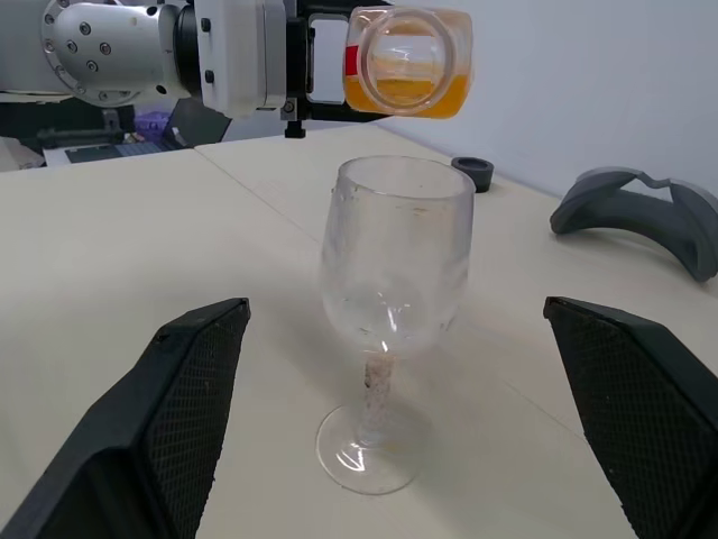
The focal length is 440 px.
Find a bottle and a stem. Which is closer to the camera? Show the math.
Bottle: pixel (407, 61), depth ≈ 19.1 cm
Stem: pixel (379, 365), depth ≈ 22.4 cm
Depths: 19.1 < 22.4
Closer to the camera: bottle
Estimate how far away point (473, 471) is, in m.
0.262
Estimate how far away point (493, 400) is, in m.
0.312
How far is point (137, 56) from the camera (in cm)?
23.4
